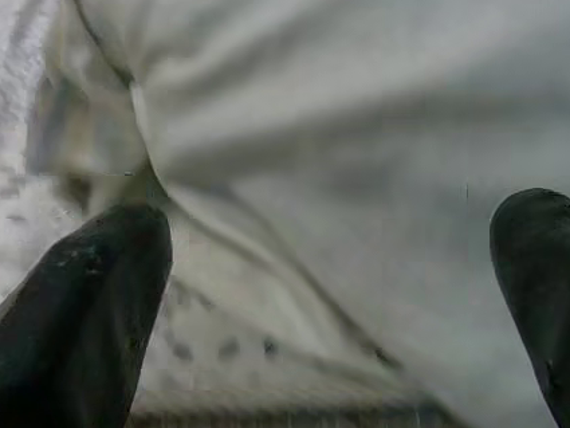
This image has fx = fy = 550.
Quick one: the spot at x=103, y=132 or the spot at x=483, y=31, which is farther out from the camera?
spot at x=103, y=132

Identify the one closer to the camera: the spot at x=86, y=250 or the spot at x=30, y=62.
spot at x=86, y=250

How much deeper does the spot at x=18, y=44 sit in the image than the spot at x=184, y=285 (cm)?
11.5

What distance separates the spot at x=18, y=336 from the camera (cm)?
6.2

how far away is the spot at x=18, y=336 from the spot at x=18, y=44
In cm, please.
34.0

